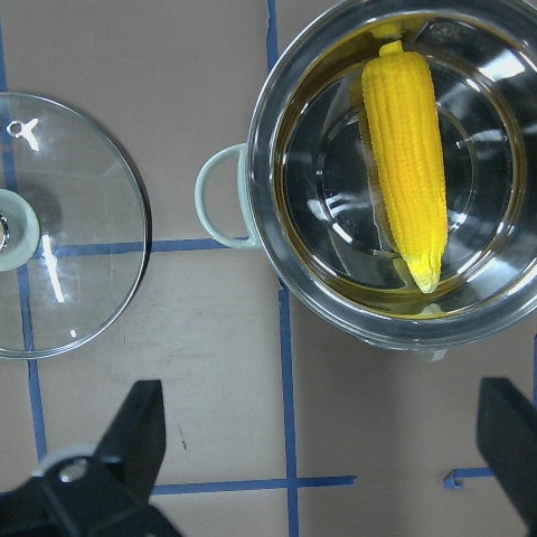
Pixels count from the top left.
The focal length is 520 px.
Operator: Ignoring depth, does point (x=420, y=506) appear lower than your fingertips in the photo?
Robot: Yes.
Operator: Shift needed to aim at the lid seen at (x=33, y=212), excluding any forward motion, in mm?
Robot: Roughly 227 mm left and 26 mm up.
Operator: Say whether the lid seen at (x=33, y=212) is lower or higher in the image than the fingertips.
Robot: In the image, the lid seen at (x=33, y=212) appears higher than the fingertips.
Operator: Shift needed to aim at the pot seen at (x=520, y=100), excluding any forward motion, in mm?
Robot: Roughly 155 mm right and 111 mm up.
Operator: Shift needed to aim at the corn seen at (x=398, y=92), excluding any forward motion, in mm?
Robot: Roughly 66 mm right and 116 mm up.
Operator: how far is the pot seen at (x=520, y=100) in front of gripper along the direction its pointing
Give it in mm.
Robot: Still 249 mm.
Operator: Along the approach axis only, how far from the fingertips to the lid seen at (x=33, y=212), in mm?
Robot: It's 285 mm.
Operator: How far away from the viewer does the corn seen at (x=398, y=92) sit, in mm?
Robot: I'd say 370 mm.
